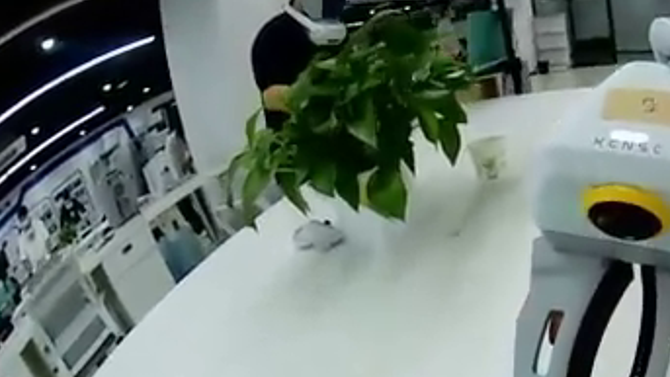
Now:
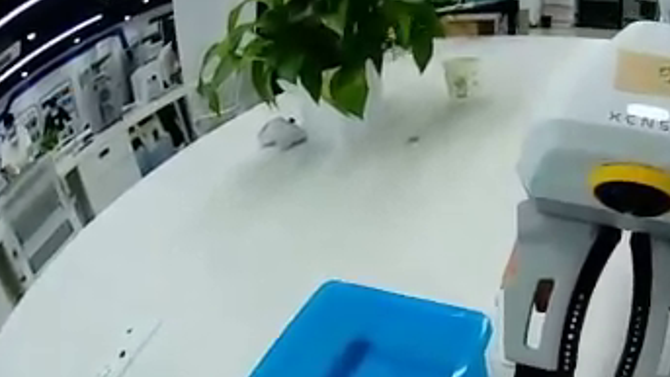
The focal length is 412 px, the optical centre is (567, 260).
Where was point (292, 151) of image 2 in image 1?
[331, 253]
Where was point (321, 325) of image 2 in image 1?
out of view
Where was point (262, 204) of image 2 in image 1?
[318, 315]
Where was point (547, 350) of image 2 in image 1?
moved
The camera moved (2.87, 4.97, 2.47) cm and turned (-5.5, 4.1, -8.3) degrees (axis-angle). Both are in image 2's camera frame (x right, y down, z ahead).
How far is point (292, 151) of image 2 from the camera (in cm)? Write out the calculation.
In image 1: (331, 253)
Lens distortion: too large to triangulate
Depth by eye ≈ 55.1 cm
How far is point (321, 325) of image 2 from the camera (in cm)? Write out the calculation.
In image 1: out of view, so can't triangulate
Depth by eye ≈ 23.0 cm
